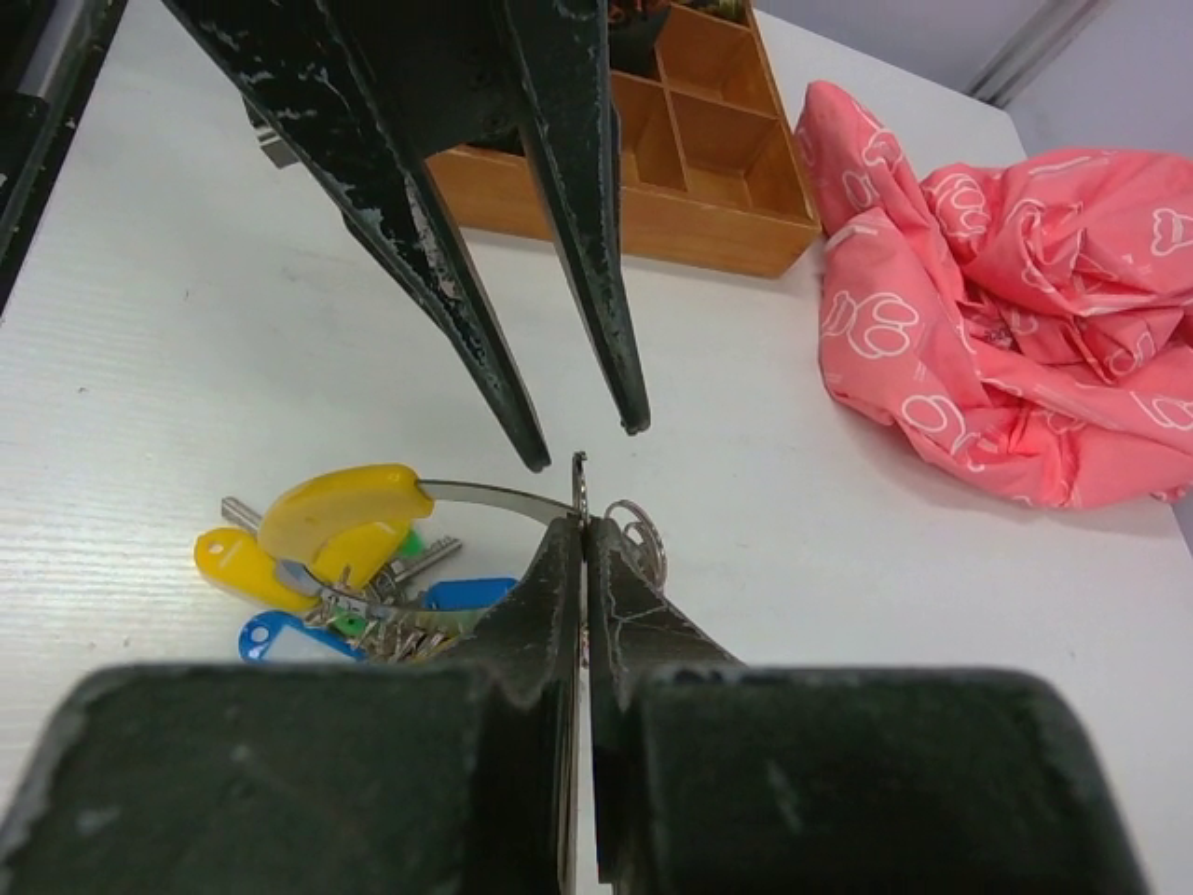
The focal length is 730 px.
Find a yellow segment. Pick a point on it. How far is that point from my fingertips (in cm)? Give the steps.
Where the fingertips would meet: pixel (587, 532), depth ≈ 14.9 cm
Yellow segment: pixel (230, 558), depth ≈ 26.6 cm
Forward = object depth − fingertip depth = 26.6 − 14.9 = 11.7 cm
Right of the fingertips ≈ -13.3 cm
Down from the fingertips ≈ 2.3 cm
Distance = √(forward² + right² + down²) = √(11.7² + (-13.3)² + 2.3²) = 17.9 cm
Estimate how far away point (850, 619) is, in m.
0.367
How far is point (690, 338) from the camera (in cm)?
40.8
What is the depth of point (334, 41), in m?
0.102
